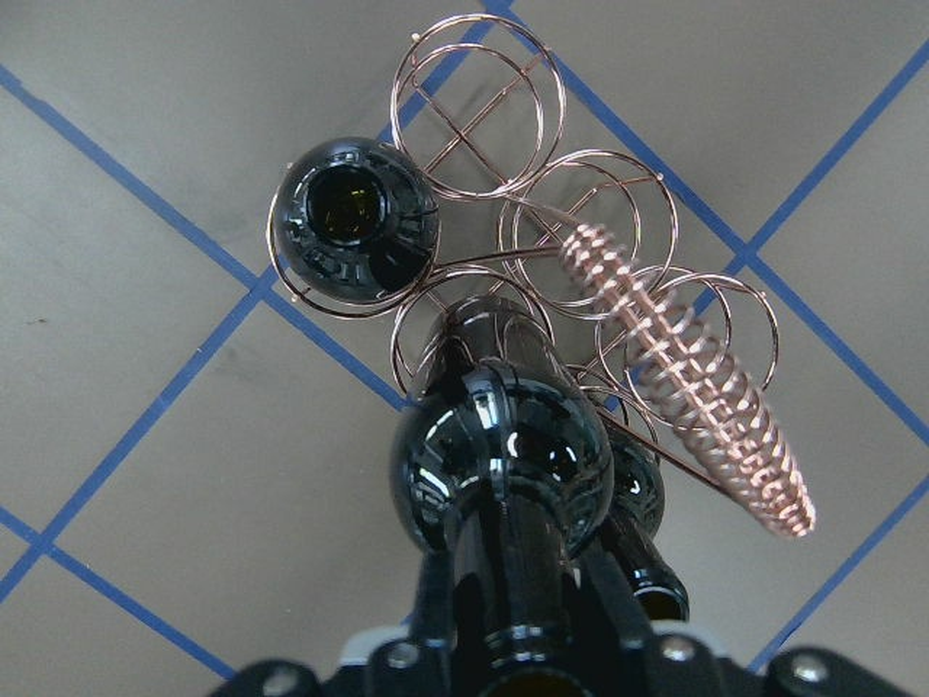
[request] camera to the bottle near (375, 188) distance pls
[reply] 27.2 centimeters
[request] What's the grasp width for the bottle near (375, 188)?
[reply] 7.0 centimeters
